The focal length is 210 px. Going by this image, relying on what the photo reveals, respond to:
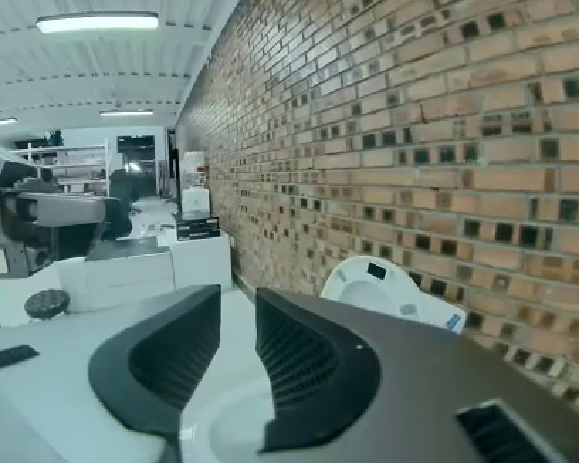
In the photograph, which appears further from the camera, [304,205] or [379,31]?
[304,205]

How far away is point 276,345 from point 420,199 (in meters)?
0.648

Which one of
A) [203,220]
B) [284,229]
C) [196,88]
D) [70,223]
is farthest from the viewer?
[196,88]

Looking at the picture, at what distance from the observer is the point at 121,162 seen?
3777 mm

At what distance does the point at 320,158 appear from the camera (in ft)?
2.927

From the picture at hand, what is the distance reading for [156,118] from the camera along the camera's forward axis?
395.4 cm

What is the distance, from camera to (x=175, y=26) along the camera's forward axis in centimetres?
155.7

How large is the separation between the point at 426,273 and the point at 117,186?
2.921 metres

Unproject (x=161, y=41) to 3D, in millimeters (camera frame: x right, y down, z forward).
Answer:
(-1638, -2525, 1796)

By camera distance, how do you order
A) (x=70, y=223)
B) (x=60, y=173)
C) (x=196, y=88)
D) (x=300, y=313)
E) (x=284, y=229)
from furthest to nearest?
1. (x=60, y=173)
2. (x=196, y=88)
3. (x=284, y=229)
4. (x=70, y=223)
5. (x=300, y=313)

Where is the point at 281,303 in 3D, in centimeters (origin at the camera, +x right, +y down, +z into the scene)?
(-0.3, 3.4, 10.4)

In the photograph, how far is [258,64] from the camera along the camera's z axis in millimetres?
1081

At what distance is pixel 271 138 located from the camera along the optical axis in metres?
1.159

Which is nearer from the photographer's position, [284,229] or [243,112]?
[284,229]

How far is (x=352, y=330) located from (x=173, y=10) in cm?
294.4

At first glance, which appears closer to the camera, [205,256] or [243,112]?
[243,112]

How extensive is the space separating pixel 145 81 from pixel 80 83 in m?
1.277

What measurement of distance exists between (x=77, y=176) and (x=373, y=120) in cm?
560.8

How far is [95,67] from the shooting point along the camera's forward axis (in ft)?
5.920

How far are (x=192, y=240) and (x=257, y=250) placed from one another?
0.552 metres

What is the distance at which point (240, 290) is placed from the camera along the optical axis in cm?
191.3

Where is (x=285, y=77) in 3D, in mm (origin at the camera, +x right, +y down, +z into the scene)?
(16, -784, 929)

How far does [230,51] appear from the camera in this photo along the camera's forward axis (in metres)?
1.354
